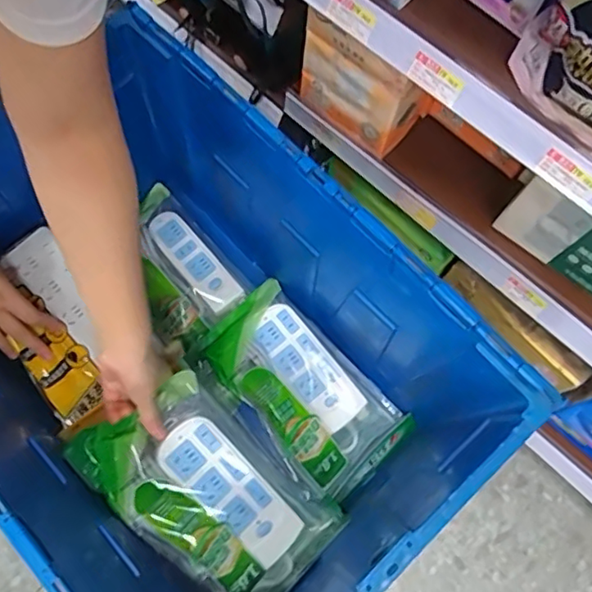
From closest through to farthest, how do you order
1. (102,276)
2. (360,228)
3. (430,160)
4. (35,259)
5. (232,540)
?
1. (102,276)
2. (360,228)
3. (232,540)
4. (35,259)
5. (430,160)

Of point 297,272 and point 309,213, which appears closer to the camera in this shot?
point 309,213

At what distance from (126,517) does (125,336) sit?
213mm

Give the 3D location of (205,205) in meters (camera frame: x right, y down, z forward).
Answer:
(-0.133, -0.132, 0.827)

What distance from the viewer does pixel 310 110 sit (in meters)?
0.864

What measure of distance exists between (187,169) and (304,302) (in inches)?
9.55

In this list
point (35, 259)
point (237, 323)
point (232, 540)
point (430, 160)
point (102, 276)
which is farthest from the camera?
point (430, 160)

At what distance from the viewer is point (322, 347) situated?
0.760 meters

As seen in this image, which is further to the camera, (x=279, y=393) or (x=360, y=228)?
(x=279, y=393)

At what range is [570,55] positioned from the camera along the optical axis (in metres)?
0.510

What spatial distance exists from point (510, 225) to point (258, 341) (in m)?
0.379

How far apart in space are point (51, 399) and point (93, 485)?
0.391 feet

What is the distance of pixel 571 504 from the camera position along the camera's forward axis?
1.155 meters

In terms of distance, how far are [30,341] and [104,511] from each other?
0.211 metres

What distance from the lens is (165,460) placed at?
0.599 metres

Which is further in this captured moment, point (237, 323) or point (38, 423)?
point (237, 323)

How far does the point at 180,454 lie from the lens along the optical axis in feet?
1.987

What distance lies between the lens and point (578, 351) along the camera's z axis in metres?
0.794

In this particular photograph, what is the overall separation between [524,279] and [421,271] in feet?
1.116

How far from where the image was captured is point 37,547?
44.2cm

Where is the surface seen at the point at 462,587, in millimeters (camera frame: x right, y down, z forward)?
(322, 566, 1109)

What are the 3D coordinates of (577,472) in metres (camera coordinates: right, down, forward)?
(0.499, 0.314, 1.024)

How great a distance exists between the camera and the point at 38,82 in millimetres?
367
